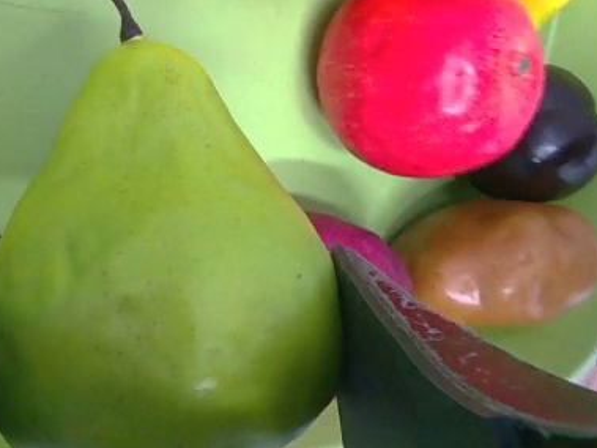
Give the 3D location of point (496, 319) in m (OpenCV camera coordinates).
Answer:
(0.080, 0.039, 0.298)

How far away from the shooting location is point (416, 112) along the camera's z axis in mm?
238

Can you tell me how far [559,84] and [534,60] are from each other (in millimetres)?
61

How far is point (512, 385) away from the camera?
8.1 centimetres

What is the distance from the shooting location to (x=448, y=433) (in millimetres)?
81

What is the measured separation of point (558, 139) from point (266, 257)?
21.9cm

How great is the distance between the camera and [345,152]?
0.294m

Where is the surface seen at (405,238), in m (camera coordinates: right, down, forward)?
(0.046, 0.006, 0.309)

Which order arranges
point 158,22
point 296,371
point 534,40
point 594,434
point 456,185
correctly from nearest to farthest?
point 594,434, point 296,371, point 158,22, point 534,40, point 456,185

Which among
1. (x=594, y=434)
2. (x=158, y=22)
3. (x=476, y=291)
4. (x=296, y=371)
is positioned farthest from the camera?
(x=476, y=291)

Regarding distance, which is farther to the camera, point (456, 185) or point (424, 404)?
point (456, 185)

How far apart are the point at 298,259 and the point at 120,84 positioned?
4.8 centimetres

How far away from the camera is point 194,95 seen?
0.127m

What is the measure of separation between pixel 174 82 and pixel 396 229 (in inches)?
8.41

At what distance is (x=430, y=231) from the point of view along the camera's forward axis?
0.303 metres

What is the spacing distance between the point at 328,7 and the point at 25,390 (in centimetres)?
20.4

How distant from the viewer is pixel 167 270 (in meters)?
0.105

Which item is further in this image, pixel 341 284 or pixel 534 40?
pixel 534 40

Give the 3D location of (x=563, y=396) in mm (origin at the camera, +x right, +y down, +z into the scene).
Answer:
(27, 18, 77)

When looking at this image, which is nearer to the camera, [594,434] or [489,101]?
[594,434]

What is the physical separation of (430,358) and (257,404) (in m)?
0.031

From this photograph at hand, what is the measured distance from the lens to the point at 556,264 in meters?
0.299

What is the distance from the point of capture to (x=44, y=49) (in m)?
0.199
